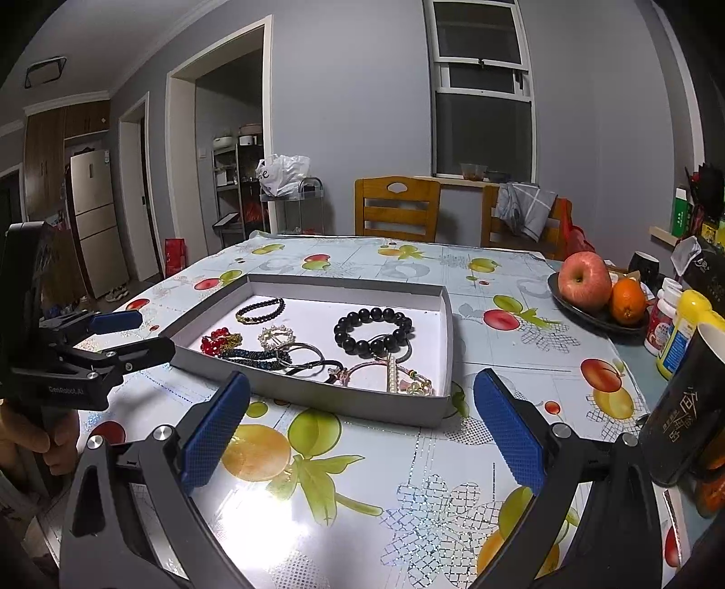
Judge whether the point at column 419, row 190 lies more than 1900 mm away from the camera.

no

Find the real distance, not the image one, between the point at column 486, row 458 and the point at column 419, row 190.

1186 mm

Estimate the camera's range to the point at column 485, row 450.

168 mm

